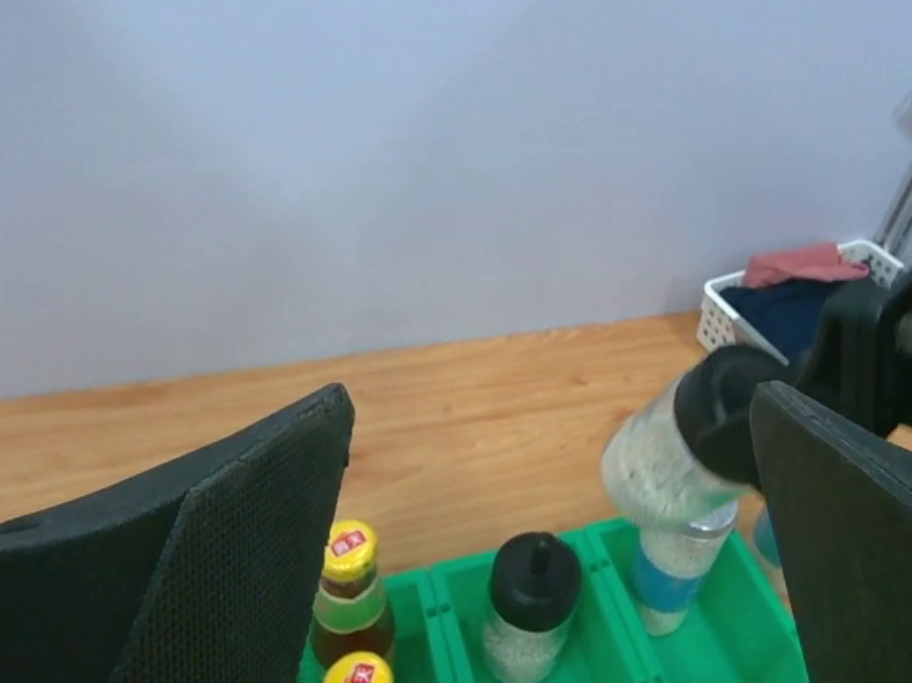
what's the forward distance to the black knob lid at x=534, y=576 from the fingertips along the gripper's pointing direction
About 7.6 cm.

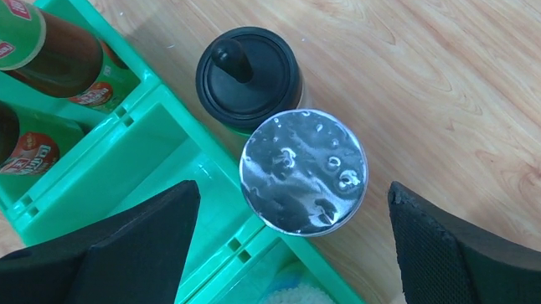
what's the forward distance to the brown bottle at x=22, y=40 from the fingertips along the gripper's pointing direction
About 8.6 cm.

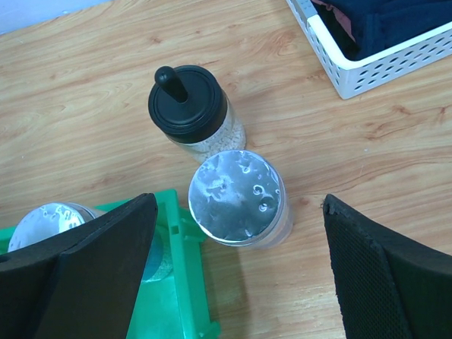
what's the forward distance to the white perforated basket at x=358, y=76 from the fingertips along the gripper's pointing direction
About 17.3 cm.

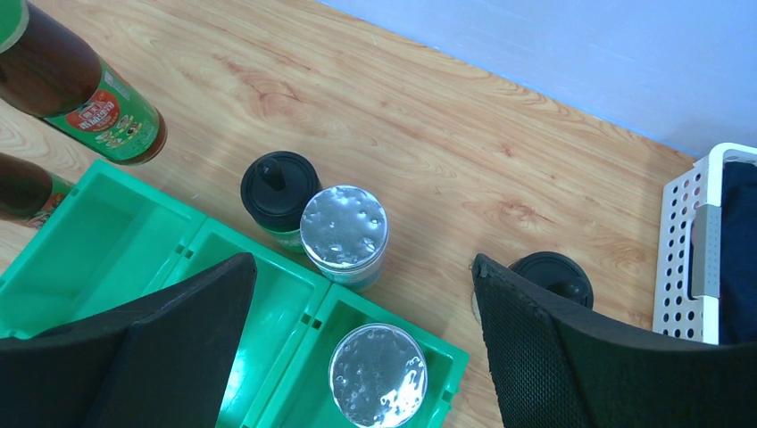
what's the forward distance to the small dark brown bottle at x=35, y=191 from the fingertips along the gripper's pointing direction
About 13.5 cm.

